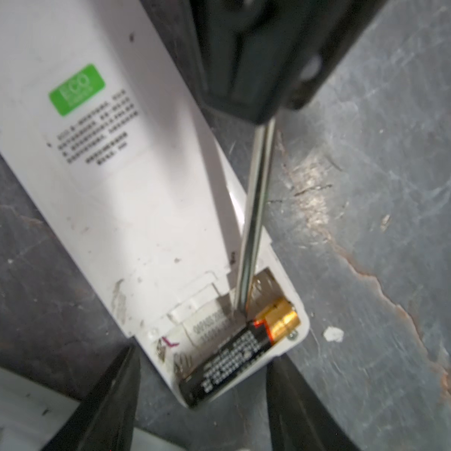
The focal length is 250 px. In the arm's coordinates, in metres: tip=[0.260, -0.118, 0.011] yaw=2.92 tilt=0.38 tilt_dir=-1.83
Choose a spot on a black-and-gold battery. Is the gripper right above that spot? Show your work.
Black-and-gold battery: at (276, 321)
Spot straight below the gripper: (198, 364)
Error right in the image: about 0.024 m
Error up in the image: about 0.022 m
Image right, in the arm's axes = (cos(yaw), sin(yaw)) = (cos(2.92), sin(2.92)) = (-0.976, 0.220)
Image up, in the arm's axes = (-sin(yaw), cos(yaw)) = (-0.220, -0.976)
Move = error right * image right + error up * image up = 0.024 * (-0.976, 0.220) + 0.022 * (-0.220, -0.976) = (-0.028, -0.016) m
Target = tip + move = (0.260, -0.118) + (-0.028, -0.016) = (0.232, -0.134) m
Distance to move = sqrt((-0.028)^2 + (-0.016)^2) = 0.032 m
Lined up (within 0.02 m)? 0.032 >= 0.02, so no
